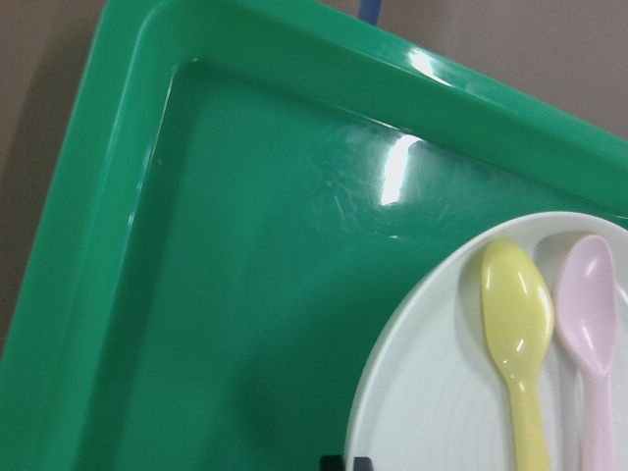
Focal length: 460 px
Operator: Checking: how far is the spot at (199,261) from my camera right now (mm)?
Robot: 176 mm
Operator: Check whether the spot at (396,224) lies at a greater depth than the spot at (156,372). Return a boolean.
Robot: true
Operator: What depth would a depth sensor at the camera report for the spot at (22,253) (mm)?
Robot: 155 mm
